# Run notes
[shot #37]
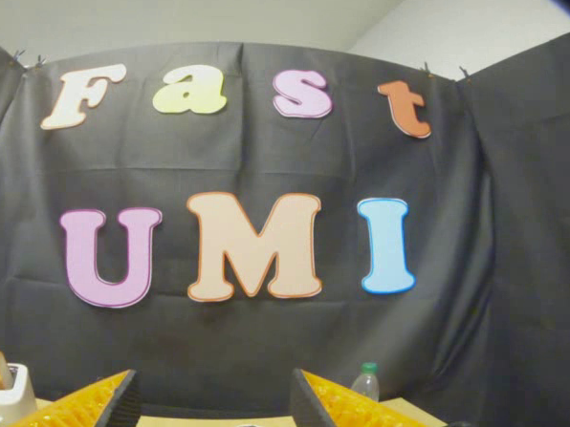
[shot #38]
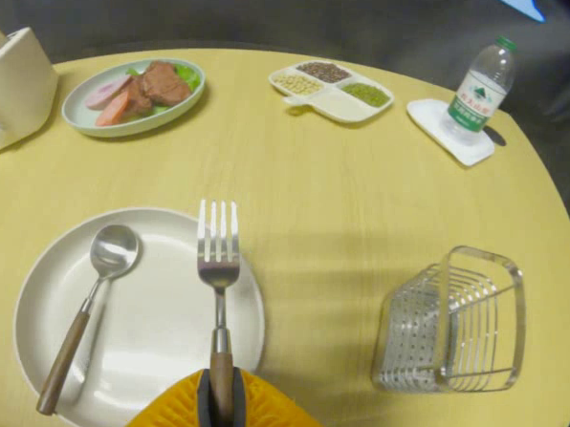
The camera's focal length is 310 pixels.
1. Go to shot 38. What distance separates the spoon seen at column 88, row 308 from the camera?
Roughly 22cm.
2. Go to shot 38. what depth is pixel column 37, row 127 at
Depth: 36cm.
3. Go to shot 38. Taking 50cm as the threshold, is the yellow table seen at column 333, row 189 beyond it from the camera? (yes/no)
No.
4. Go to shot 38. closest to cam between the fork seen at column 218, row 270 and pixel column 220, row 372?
Pixel column 220, row 372, I think.
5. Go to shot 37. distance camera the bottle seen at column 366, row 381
50cm or so.
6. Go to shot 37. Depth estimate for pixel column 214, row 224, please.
The camera is 80cm from pixel column 214, row 224.
